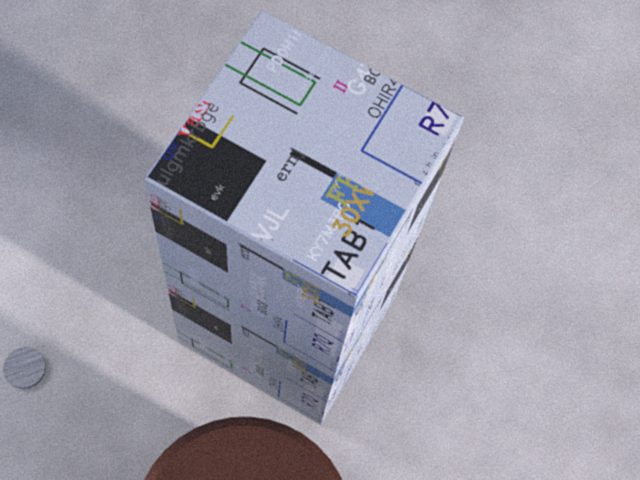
Which is closer: the box at (294, 210), the coin at (24, 367)? Reply in plain English. the box
Taking depth into account, what's the distance between point (308, 278) and the coin at (24, 367)? Round it. Reply in plain English. About 21 centimeters, straight-line.
18 centimeters: is point (278, 472) farther than that from the camera? Yes or no? yes
So how far away from us is point (204, 309) in this picture? Round it. Reply in plain English. Around 45 centimeters.
Determine whether point (308, 278) is located at a distance greater than 46 centimeters from the camera. Yes or no? no
Has point (247, 303) got more than 88 centimeters of space between it and the camera? Yes or no? no
I'd like to know the distance between the box at (294, 210) and point (338, 314). Round it. Reply in plain English. The distance is about 4 centimeters.
What's the distance from my viewpoint to point (338, 314)? Round it. Reply in plain English. The camera is 37 centimeters from point (338, 314).
